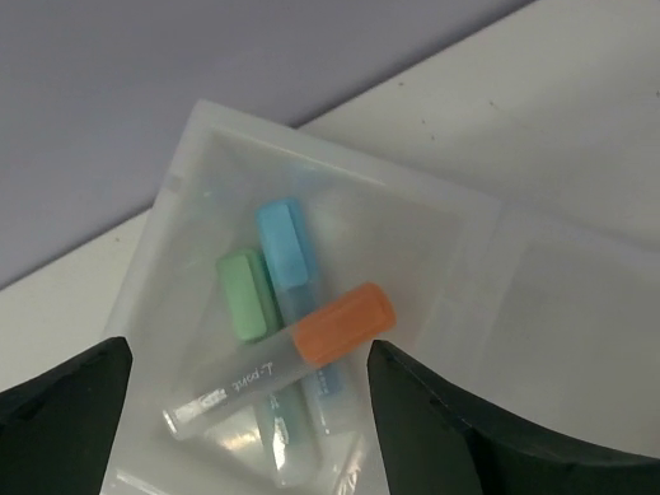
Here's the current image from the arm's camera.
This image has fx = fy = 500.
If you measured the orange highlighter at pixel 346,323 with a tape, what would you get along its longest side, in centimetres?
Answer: 12.0 centimetres
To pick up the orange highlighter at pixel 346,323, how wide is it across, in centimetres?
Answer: 2.4 centimetres
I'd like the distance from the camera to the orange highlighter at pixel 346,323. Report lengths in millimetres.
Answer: 223 millimetres
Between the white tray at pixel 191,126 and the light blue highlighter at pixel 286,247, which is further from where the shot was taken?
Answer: the light blue highlighter
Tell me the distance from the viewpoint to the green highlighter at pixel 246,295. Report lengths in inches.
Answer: 9.6 inches
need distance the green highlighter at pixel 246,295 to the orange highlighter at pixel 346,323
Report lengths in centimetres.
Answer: 5.2 centimetres
